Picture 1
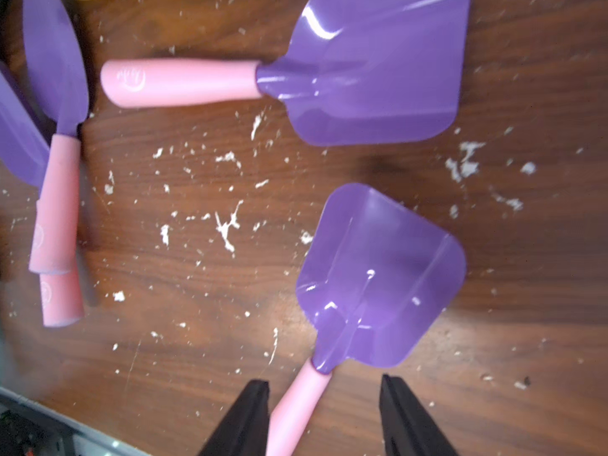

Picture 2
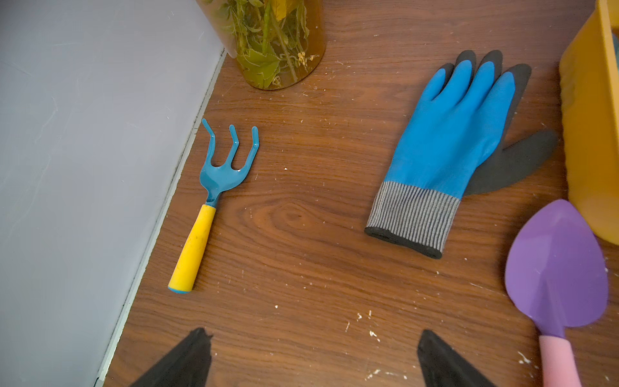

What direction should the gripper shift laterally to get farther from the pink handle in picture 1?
right
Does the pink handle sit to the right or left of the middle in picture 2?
right
